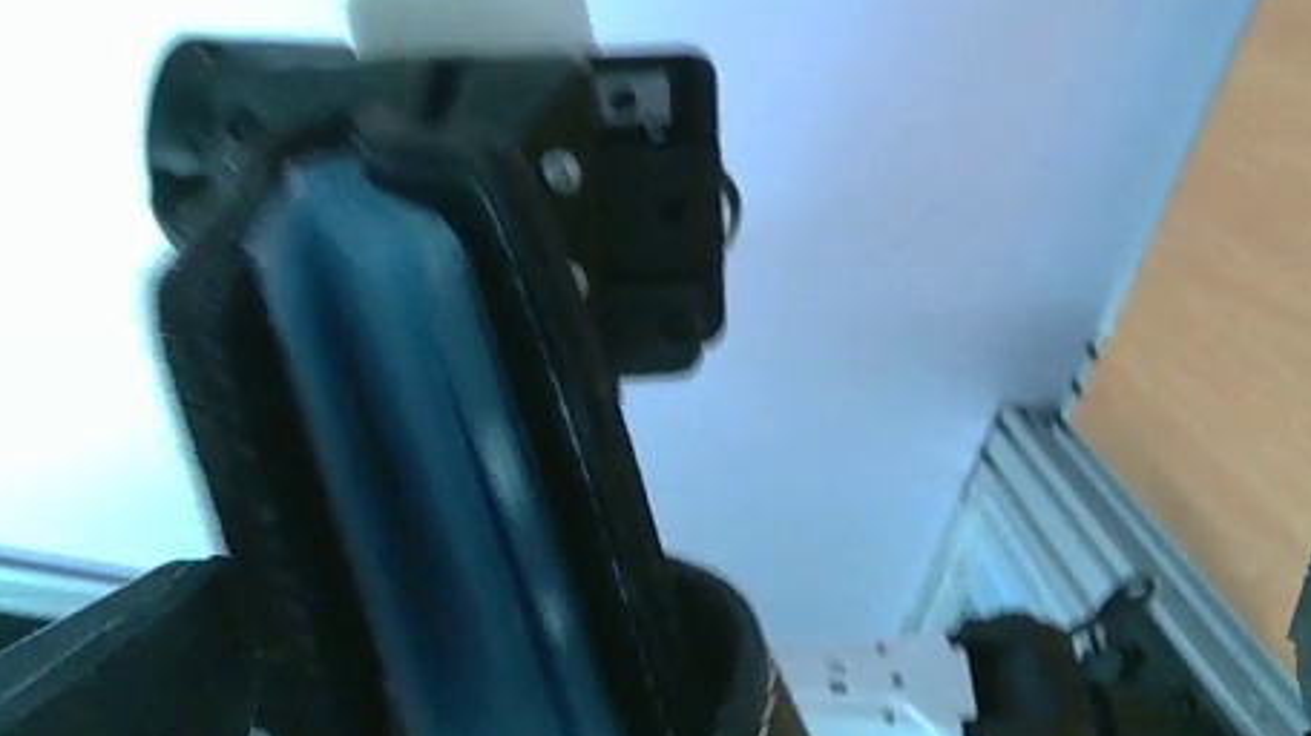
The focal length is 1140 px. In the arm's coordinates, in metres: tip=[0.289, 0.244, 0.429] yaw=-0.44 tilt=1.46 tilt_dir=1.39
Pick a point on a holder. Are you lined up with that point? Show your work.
Holder: at (472, 481)
Spot straight below the gripper: (772, 614)
Offset right in the image ≈ 0.002 m
Offset up in the image ≈ 0.004 m
Image right, in the arm's axes = (cos(yaw), sin(yaw)) = (cos(-0.44), sin(-0.44)) = (0.905, -0.426)
Image up, in the arm's axes = (-sin(yaw), cos(yaw)) = (0.426, 0.905)
Move = offset right * image right + offset up * image up = 0.002 * (0.905, -0.426) + 0.004 * (0.426, 0.905) = (0.004, 0.003) m
Goal = tip + move = (0.289, 0.244) + (0.004, 0.003) = (0.293, 0.247) m
Distance to move = sqrt(0.004^2 + 0.003^2) = 0.005 m
Lined up (within 0.02 m)? 0.005 < 0.02, so yes
